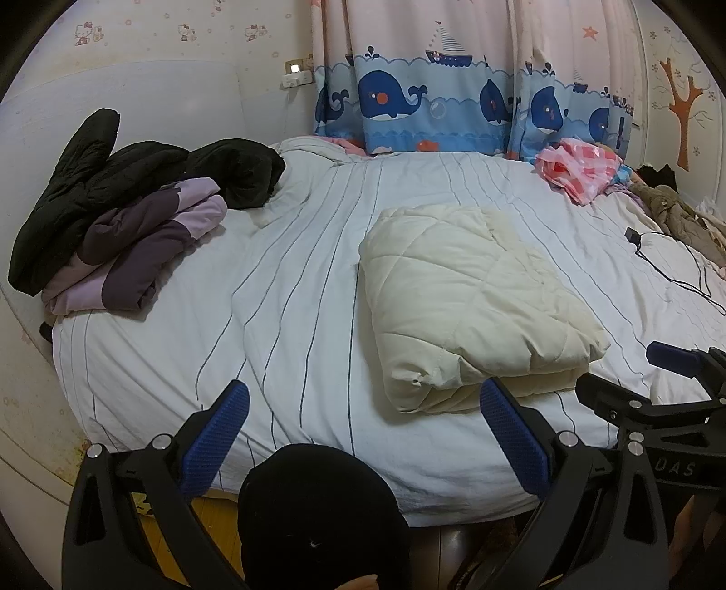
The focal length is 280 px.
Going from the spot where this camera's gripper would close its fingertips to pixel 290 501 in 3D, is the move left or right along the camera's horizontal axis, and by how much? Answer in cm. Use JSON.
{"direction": "left", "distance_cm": 5.8}

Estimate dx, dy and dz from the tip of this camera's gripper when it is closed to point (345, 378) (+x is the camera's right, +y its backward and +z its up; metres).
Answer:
(-0.021, -0.180, -0.050)

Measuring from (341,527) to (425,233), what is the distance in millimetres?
316

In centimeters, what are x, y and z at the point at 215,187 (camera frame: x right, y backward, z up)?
(-30.7, -48.6, 24.0)

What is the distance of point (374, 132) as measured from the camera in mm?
1032

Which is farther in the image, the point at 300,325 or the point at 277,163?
the point at 277,163

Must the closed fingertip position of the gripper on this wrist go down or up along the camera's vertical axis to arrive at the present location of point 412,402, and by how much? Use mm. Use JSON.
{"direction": "down", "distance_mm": 51}

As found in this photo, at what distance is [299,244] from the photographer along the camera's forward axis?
0.61 m

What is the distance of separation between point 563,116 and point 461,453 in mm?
1387

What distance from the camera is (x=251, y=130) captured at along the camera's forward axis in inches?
45.91

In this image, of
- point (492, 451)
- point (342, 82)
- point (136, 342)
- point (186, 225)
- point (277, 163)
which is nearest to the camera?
point (492, 451)

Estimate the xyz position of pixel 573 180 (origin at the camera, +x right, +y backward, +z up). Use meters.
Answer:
(0.745, -0.715, 0.436)

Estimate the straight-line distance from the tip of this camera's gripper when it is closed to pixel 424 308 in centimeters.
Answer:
12.5

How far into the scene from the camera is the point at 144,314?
0.32m

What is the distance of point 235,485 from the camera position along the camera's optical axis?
258mm

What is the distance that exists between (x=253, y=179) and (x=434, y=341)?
0.59 m

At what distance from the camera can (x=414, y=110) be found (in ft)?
3.19

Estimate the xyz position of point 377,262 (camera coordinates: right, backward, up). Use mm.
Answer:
(16, -340, 50)

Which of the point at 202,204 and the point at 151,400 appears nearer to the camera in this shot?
the point at 151,400

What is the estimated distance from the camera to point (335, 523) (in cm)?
16.2

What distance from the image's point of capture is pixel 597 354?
208mm

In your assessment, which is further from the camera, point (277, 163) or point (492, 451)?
point (277, 163)

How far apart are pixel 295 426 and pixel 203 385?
132mm

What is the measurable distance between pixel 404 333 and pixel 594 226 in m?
0.75

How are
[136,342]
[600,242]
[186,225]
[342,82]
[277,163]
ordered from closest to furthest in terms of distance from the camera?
[136,342]
[186,225]
[600,242]
[277,163]
[342,82]

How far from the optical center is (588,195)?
0.70m

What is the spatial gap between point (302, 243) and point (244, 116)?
3.545ft
